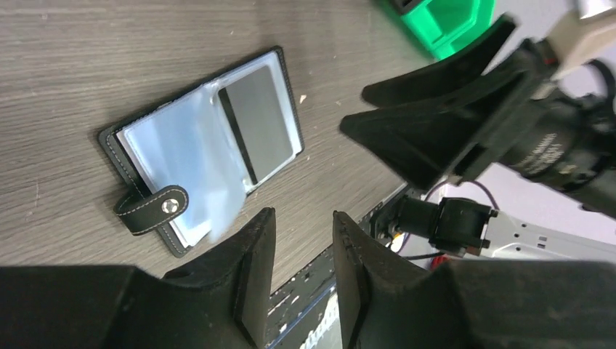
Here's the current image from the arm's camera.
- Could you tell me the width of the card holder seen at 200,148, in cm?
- About 10.2 centimetres
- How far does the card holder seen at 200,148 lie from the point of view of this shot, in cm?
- About 22.2 centimetres
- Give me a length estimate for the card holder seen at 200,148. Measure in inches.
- About 6.4 inches
